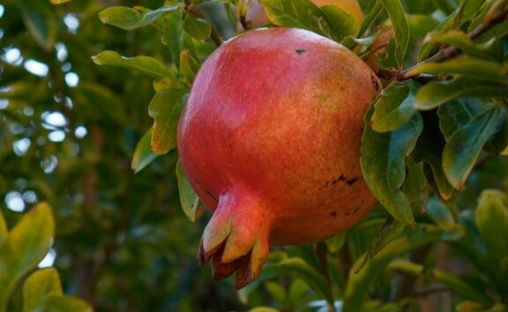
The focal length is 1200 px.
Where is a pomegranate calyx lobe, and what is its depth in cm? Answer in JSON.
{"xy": [236, 238], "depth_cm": 47.6}
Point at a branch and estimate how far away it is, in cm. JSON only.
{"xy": [456, 50], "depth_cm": 49.1}
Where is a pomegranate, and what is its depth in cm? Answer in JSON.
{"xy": [276, 144], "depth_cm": 46.6}
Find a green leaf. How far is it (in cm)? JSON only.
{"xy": [389, 165], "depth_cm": 48.9}
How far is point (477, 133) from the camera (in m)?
0.483
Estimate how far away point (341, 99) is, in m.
0.479
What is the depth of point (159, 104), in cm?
55.3
